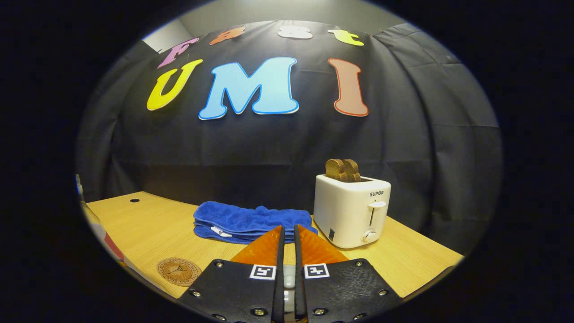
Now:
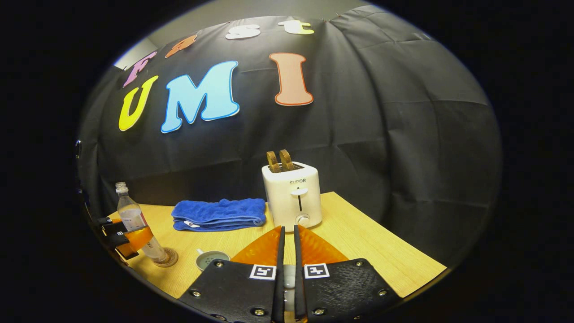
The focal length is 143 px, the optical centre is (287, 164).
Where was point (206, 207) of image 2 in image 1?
[240, 214]
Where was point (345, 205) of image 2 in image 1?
[394, 224]
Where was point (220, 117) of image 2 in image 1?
[275, 113]
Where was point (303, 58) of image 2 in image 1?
[358, 69]
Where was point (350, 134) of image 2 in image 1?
[401, 152]
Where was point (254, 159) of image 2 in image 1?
[306, 167]
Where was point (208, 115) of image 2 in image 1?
[261, 108]
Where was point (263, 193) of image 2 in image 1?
[309, 205]
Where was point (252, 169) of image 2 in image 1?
[300, 178]
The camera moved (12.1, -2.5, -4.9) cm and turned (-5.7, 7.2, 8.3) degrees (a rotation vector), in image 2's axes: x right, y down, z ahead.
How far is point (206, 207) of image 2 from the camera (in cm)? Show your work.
In image 1: (240, 214)
Lens distortion: too large to triangulate
Depth ≈ 42.9 cm
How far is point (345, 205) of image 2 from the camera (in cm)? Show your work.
In image 1: (394, 224)
Lens distortion: too large to triangulate
Depth ≈ 42.3 cm
